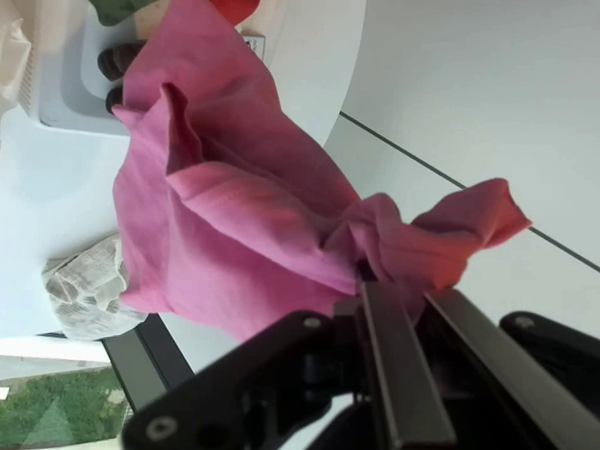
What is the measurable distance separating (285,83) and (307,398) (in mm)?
702

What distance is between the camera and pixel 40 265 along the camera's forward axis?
2.422 feet

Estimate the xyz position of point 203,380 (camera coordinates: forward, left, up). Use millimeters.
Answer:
(94, 20, -32)

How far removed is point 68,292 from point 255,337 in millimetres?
762

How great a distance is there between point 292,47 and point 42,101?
1.289 feet

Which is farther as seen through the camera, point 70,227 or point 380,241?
point 70,227

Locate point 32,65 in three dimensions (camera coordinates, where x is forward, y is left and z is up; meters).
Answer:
(0.448, 0.259, 0.154)

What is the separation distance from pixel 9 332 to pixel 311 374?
2.743ft

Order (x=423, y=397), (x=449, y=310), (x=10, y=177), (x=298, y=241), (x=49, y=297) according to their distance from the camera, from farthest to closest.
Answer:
(x=49, y=297) → (x=10, y=177) → (x=298, y=241) → (x=449, y=310) → (x=423, y=397)

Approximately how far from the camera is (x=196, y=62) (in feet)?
0.72

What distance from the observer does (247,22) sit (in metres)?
0.56

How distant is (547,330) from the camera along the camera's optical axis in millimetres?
116

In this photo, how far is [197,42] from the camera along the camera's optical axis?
0.22 metres

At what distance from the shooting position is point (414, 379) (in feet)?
0.29

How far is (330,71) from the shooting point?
0.81 metres

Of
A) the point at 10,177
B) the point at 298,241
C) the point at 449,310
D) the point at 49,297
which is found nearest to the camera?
the point at 449,310

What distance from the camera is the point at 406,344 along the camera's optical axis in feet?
0.33

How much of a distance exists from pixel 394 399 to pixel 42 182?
69.7 centimetres

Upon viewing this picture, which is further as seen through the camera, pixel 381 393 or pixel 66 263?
pixel 66 263

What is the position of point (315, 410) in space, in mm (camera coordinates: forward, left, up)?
(120, -4, -49)

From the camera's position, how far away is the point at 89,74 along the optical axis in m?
0.48

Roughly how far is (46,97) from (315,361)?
1.542ft

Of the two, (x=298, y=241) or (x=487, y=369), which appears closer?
(x=487, y=369)
